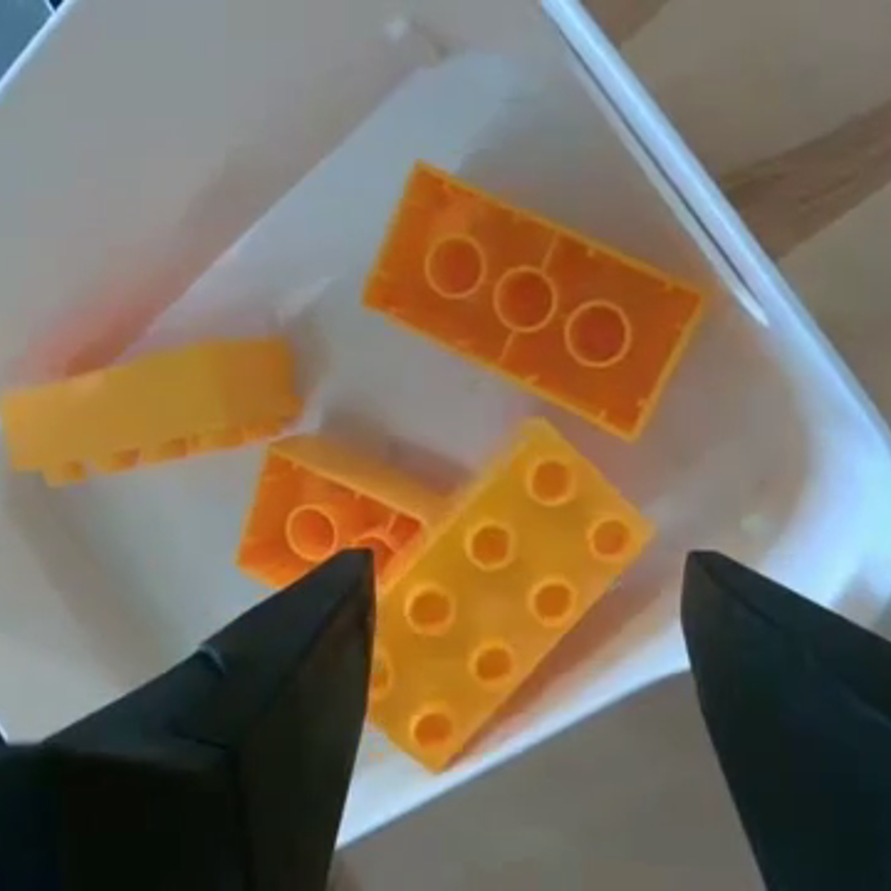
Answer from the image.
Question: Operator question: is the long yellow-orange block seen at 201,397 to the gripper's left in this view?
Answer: Yes.

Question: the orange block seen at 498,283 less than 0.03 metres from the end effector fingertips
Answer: No.

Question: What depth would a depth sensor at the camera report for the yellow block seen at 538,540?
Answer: 0.150 metres.

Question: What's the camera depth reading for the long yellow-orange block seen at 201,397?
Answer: 0.177 metres.

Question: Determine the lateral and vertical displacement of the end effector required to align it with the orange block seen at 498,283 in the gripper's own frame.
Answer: 0.004 metres to the left / 0.032 metres up.

